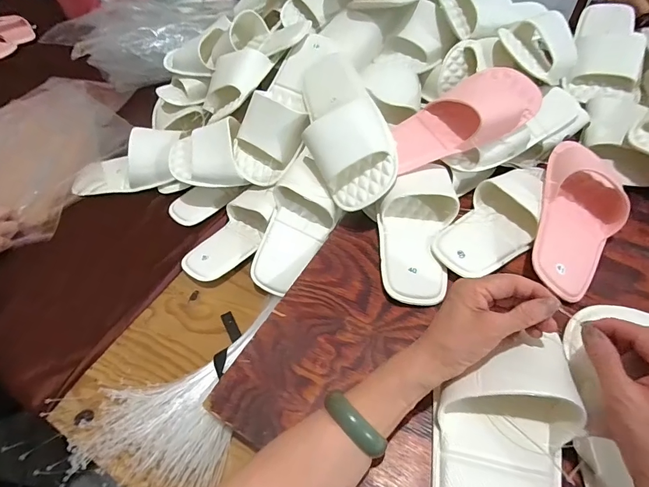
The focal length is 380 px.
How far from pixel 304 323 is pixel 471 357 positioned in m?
0.19

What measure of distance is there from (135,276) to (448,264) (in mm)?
456

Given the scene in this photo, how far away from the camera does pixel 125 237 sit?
637mm

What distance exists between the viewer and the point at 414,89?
22.73 inches

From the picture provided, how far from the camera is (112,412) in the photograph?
434 millimetres

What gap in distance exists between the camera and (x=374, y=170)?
1.619 ft

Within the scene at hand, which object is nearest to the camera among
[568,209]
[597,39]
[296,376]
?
[296,376]

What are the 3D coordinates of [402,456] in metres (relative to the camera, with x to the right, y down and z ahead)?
(0.072, 0.198, 0.355)

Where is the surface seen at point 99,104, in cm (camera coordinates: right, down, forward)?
(-49.6, -30.7, 84.8)

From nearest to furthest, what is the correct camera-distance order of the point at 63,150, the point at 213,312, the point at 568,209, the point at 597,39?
the point at 568,209
the point at 213,312
the point at 597,39
the point at 63,150

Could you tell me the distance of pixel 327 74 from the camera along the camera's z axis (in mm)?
556

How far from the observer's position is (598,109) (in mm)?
570

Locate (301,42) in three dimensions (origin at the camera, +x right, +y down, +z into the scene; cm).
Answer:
(-3.6, -31.3, 59.6)

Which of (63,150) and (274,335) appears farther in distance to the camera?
(63,150)

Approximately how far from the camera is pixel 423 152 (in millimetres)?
506

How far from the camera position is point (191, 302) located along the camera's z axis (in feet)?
1.78

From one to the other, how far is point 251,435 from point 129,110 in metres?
0.83

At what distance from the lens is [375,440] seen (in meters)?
0.32

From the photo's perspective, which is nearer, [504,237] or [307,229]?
[504,237]

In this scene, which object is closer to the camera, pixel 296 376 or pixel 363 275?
pixel 296 376

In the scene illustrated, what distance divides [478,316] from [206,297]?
0.37 m

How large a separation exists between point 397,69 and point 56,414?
64.2 centimetres

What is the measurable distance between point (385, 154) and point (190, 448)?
40.3 cm
